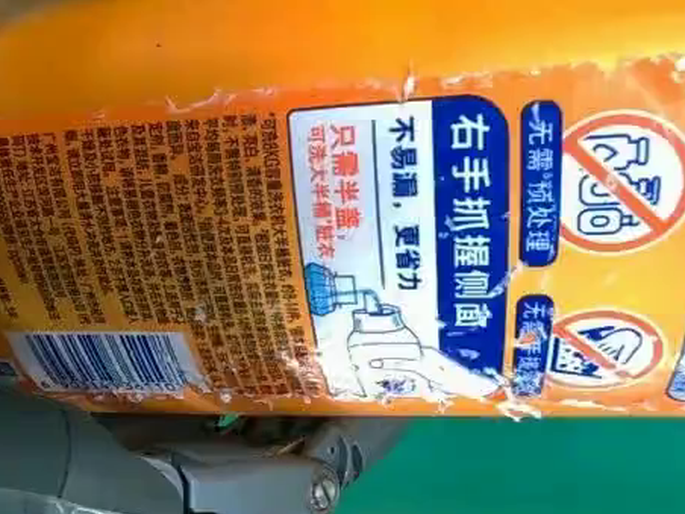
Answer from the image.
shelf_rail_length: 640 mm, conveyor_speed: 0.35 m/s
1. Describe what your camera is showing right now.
A close-up of an orange container lying sideways with a worn Chinese label, above grey mechanical parts and a green surface.
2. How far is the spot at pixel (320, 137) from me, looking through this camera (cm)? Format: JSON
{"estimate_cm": 9.1}
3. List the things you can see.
Orange detergent container, printed label, barcode, grey gripper parts, green surface
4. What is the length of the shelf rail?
The shelf rail is 640 mm long.
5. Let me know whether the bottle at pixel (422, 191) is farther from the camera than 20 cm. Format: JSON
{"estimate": false}
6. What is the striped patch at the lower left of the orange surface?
It is a barcode printed in dark blue on white.
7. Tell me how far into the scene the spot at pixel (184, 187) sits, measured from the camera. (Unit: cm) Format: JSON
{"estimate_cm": 9.7}
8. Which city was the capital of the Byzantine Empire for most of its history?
Constantinople was the capital of the Byzantine Empire for most of its history.
